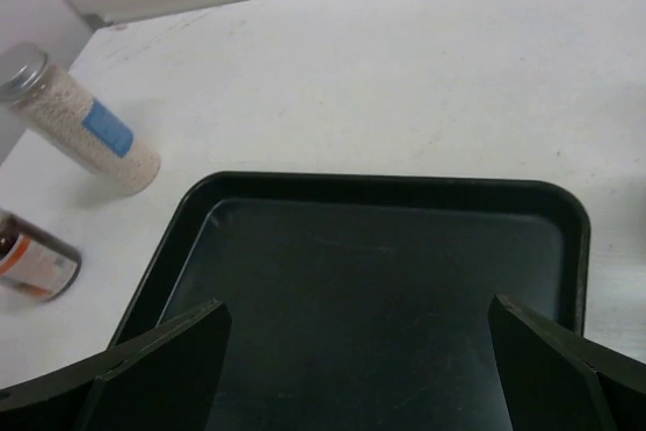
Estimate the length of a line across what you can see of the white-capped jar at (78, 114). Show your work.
True size ≈ 5.5 cm
Endpoints: (53, 143), (93, 97)
Apparent size = √((93 - 53)² + (143 - 97)²) = 61 px
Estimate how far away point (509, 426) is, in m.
0.27
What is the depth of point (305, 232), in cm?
38.2
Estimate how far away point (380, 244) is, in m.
0.35
